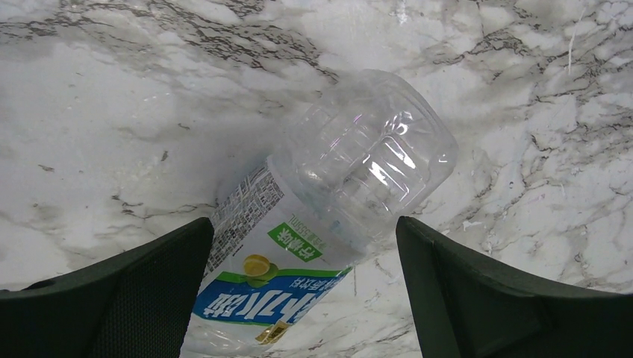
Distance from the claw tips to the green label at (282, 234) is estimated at 1.1 cm.
